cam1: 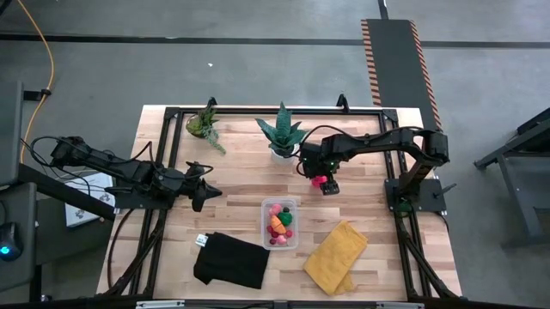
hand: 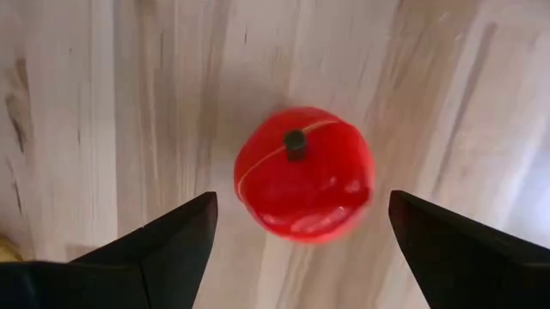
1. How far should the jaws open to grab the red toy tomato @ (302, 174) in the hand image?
5.3 centimeters
